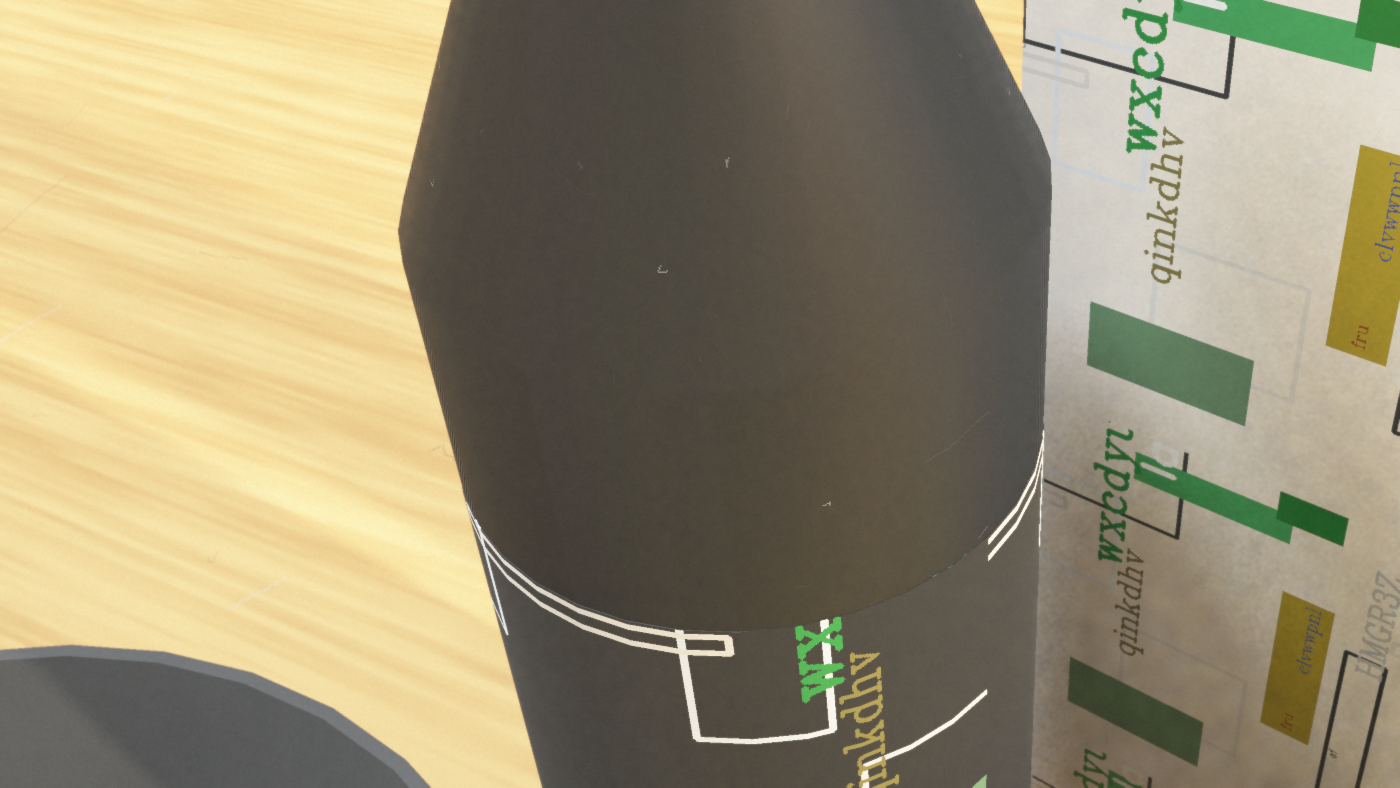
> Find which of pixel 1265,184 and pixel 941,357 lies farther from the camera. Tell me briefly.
My answer is pixel 1265,184.
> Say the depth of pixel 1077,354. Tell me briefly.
The depth is 256 mm.
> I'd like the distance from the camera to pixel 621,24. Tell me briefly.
About 160 mm from the camera.
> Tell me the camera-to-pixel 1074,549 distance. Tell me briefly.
Approximately 282 mm.
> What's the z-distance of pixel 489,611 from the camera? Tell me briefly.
Close to 405 mm.
